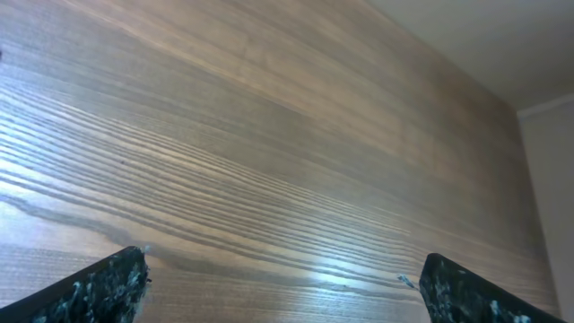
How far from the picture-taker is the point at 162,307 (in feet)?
1.03

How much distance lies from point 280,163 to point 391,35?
0.49 meters

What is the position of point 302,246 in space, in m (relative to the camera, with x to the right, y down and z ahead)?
(0.022, 0.122, 0.423)

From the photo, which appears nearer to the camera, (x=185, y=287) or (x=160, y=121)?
(x=185, y=287)

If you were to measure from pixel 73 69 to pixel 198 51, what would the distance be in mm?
159

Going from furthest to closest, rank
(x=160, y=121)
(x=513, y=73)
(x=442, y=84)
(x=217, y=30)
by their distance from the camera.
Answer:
(x=513, y=73)
(x=442, y=84)
(x=217, y=30)
(x=160, y=121)

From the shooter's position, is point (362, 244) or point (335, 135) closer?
point (362, 244)

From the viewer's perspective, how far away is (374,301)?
1.512 ft

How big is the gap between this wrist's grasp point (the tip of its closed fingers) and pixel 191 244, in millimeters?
283

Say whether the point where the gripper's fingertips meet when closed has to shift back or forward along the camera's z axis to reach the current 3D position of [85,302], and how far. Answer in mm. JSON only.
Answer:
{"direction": "back", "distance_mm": 27}

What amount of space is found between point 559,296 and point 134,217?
40.27 inches

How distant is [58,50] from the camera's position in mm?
332

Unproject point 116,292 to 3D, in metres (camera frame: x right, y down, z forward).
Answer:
(-0.048, 0.036, 0.080)

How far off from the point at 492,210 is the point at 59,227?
862 millimetres

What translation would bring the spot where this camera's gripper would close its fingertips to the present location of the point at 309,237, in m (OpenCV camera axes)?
(0.034, 0.078, 0.338)

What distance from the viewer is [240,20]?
48.3cm

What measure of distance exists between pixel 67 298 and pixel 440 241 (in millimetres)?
647

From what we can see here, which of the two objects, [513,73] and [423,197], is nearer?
[423,197]

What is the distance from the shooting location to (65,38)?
340 millimetres

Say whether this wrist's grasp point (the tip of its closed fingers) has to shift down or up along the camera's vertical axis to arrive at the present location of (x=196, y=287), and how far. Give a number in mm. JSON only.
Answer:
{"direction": "down", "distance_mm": 112}

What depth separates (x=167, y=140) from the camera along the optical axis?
1.202 feet

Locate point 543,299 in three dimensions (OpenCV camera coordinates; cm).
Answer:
(64.6, 34.5, 72.7)

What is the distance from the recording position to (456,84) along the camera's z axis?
814 millimetres

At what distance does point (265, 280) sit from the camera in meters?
0.38

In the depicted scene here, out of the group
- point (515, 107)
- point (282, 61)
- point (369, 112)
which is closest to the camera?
point (282, 61)

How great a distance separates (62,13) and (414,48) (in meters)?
0.74

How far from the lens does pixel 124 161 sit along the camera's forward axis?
1.099ft
